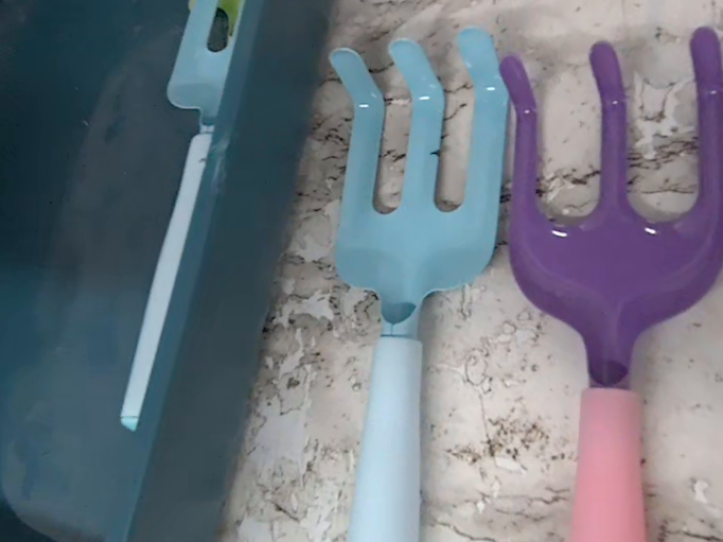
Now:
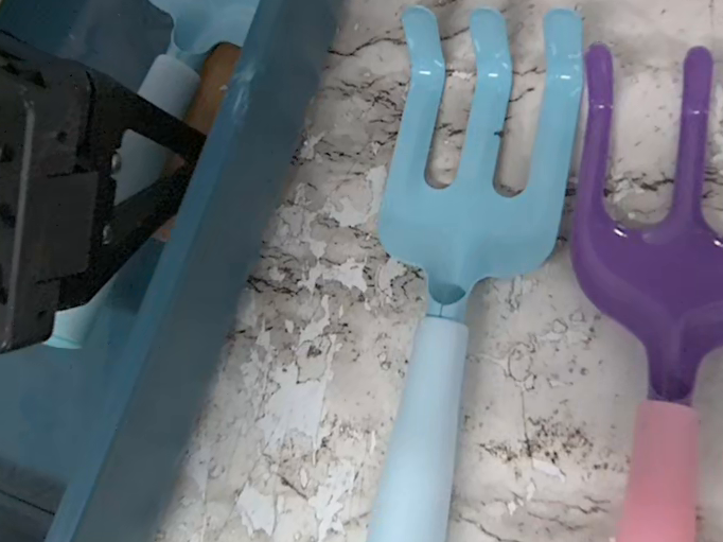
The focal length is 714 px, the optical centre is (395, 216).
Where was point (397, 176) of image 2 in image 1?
[348, 207]
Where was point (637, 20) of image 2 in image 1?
[554, 22]
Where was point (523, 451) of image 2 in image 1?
[486, 451]
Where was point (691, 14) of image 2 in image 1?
[605, 7]
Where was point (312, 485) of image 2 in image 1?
[302, 508]
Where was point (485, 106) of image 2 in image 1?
[422, 128]
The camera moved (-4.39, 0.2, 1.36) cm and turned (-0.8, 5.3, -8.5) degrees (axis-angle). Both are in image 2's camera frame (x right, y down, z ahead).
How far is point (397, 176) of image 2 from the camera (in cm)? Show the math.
Match in image 1: (348, 207)
Lens distortion: small
Without the rotation = (348, 207) rotated by (0.8, -5.3, 8.5) degrees = (284, 185)
Disparity in x = 284 − 397 = -113 px
Pixels from centre = 284 − 395 = -111 px
Depth = (focal length × move right − pixels from centre × move ahead) ÷ disparity = (714 × (-4.39) − (-111) × 1.36) ÷ (-113) = (-3134.46 − (-150.96)) ÷ (-113) = -2983.5 ÷ (-113) = 26.4 cm
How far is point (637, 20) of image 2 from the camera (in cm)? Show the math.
Match in image 1: (554, 22)
Lens distortion: small, but non-square pixels can throw off triangulation
Estimated depth ≈ 26.3 cm
